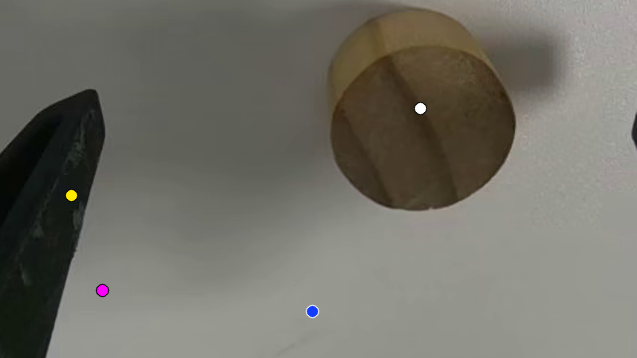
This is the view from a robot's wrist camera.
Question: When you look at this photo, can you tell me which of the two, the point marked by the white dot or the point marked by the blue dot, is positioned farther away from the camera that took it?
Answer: The point marked by the blue dot, it's more distant.

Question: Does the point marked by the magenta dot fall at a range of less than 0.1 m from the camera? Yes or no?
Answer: No

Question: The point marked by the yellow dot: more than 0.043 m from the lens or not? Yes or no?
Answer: Yes

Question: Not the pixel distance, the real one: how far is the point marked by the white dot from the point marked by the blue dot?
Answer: I'd say 0.066 m.

